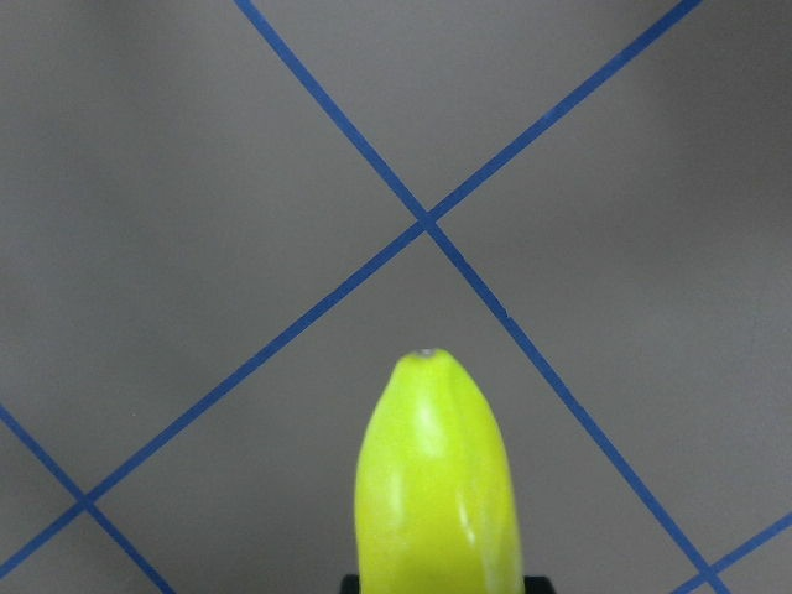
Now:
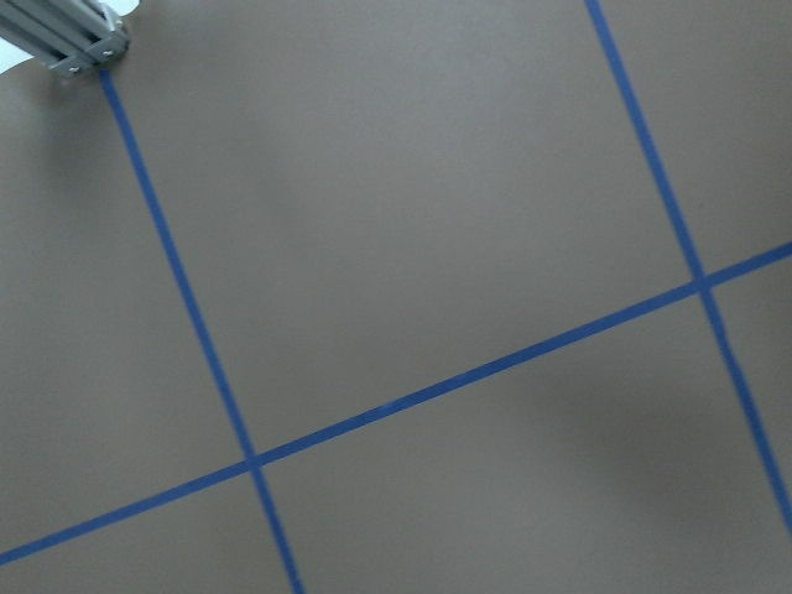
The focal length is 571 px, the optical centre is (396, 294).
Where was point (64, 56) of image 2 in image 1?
out of view
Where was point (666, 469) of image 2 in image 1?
out of view
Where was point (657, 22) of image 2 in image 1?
out of view
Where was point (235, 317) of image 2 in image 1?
[358, 78]
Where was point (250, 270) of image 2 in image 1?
[359, 21]
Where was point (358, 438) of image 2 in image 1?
[524, 162]
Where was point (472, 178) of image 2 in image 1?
out of view
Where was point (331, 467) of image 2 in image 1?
[504, 201]
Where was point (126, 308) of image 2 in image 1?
[239, 108]
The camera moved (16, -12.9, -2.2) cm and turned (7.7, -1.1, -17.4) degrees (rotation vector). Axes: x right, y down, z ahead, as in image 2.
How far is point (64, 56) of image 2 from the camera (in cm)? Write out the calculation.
Match in image 1: out of view, so can't triangulate
Estimated depth: about 47.2 cm
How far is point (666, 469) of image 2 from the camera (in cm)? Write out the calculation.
Match in image 1: out of view, so can't triangulate
Estimated depth: about 45.6 cm
